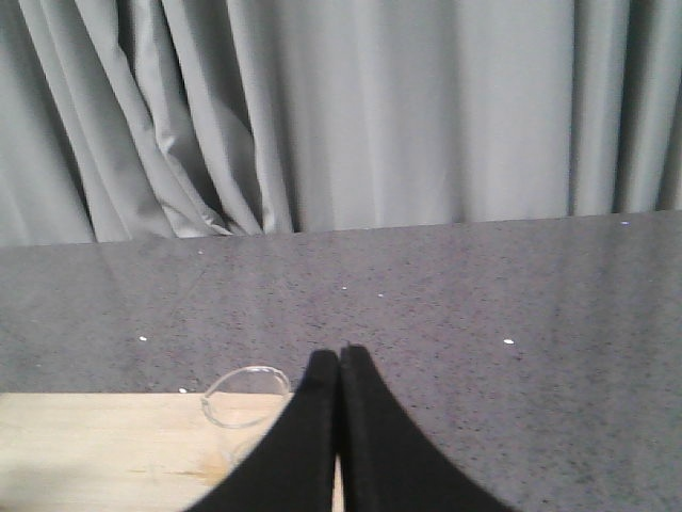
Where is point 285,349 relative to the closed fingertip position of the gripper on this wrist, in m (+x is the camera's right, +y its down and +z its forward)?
(-0.054, 0.061, 0.347)

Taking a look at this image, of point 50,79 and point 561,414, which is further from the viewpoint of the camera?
point 50,79

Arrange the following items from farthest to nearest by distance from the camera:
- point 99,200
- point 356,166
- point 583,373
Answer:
1. point 99,200
2. point 356,166
3. point 583,373

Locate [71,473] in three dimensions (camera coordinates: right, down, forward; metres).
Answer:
(-0.177, 0.148, 0.341)

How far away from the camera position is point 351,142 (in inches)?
25.77

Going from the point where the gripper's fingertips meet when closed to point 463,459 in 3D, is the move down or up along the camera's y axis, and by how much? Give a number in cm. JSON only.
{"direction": "down", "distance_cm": 10.5}

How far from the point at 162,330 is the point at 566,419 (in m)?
0.369

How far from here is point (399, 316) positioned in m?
0.489

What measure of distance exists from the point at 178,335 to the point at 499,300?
0.308 meters

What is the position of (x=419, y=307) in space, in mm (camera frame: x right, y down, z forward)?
(71, 60, 498)

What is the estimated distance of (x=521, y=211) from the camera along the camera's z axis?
648mm

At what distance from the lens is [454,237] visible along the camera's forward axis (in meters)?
0.625

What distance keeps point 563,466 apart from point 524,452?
2.3 cm

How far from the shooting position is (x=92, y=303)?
58.4 centimetres

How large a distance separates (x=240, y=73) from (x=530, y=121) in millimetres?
344

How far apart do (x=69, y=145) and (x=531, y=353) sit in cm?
63.8

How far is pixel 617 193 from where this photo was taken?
25.05 inches

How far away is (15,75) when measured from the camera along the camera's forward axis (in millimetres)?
651

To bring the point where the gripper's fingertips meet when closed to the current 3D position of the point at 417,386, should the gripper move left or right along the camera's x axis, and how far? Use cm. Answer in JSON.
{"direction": "right", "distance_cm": 5.5}

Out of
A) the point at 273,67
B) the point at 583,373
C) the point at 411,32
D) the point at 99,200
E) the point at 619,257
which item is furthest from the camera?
the point at 99,200

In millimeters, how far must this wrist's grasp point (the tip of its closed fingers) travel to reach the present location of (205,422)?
286

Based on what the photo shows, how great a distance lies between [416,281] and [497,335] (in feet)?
0.390

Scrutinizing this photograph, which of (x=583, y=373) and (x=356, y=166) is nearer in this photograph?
(x=583, y=373)

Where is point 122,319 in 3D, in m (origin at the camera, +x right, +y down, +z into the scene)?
(-0.232, 0.077, 0.545)

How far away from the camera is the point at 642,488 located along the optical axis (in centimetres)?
30.3

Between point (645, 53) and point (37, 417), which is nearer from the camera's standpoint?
point (37, 417)

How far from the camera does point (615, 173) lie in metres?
0.622
